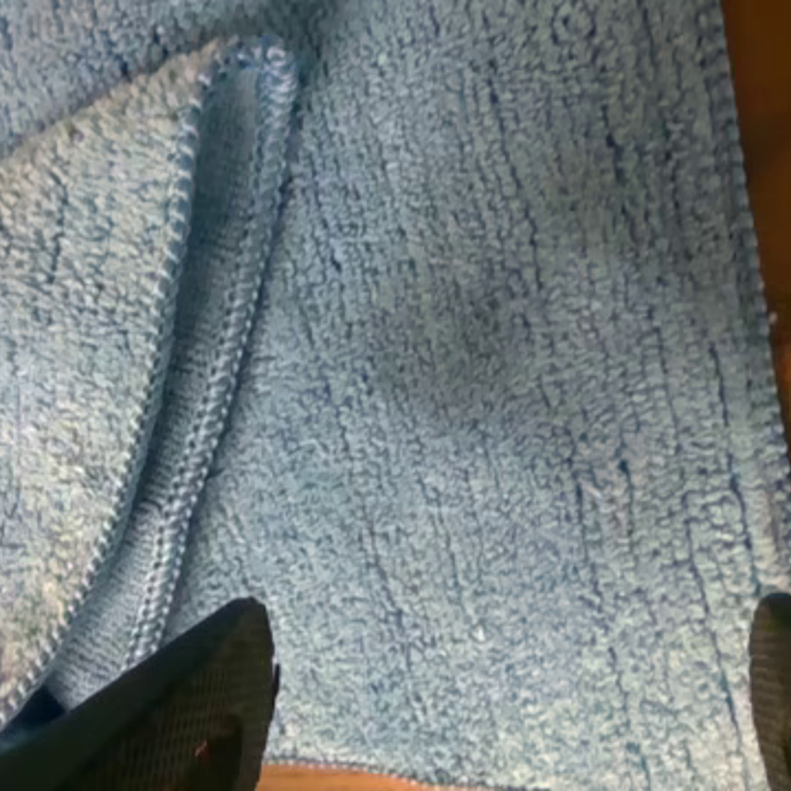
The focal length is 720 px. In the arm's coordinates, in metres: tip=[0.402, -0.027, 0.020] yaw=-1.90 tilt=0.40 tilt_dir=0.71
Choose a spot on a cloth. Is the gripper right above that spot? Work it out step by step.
Cloth: pixel (284, 330)
Going straight down, the gripper lands at: (559, 560)
Gap right in the picture ≈ -0.052 m
Gap up in the picture ≈ 0.037 m
Picture right, in the arm's axes = (cos(yaw), sin(yaw)) = (cos(-1.90), sin(-1.90)) = (-0.323, -0.946)
Picture up, in the arm's axes = (-sin(yaw), cos(yaw)) = (0.946, -0.323)
Move = gap right × picture right + gap up × picture up = -0.052 × (-0.323, -0.946) + 0.037 × (0.946, -0.323) = (0.052, 0.037) m
New position = tip + move = (0.402, -0.027) + (0.052, 0.037) = (0.454, 0.010) m
Length of the move = √(0.052² + 0.037²) = 0.064 m
Lined up (within 0.02 m)? 0.064 ≥ 0.02, so no
